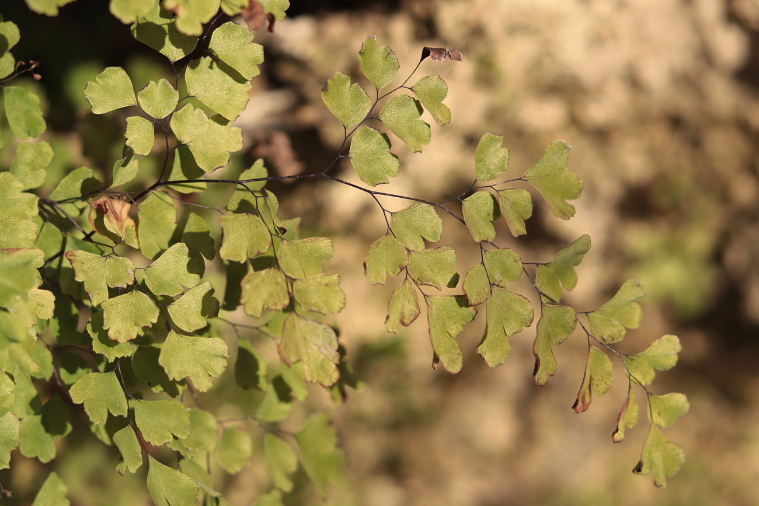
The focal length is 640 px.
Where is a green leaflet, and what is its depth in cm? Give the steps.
Location: (321, 453)
Opposite edges: (312, 415), (326, 494)
Span in the image = sqrt((326 - 312)^2 + (494 - 415)^2) = 80 px
True span ≈ 1.5 cm
Distance = focal length * true span / span in the image = 640 * 1.5 / 80 = 12.0 cm
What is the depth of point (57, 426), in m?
0.099
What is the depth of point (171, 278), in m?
0.090
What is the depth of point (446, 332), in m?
0.093
